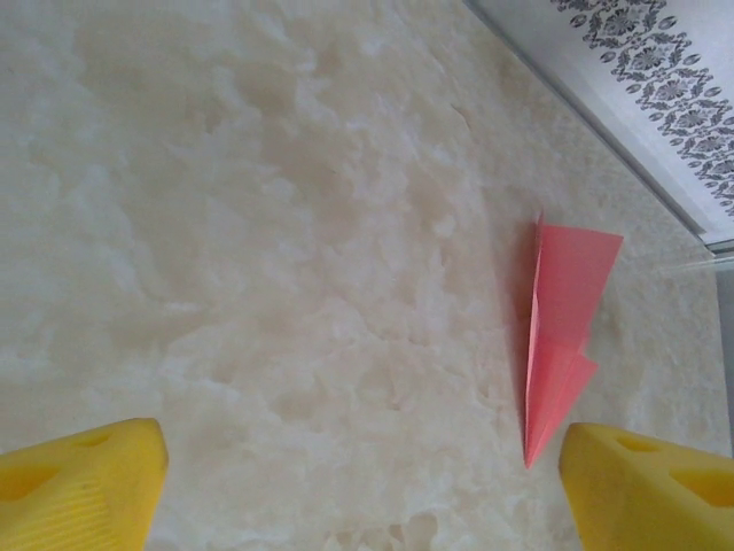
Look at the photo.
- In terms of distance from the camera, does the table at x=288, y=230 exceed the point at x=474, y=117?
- Nope
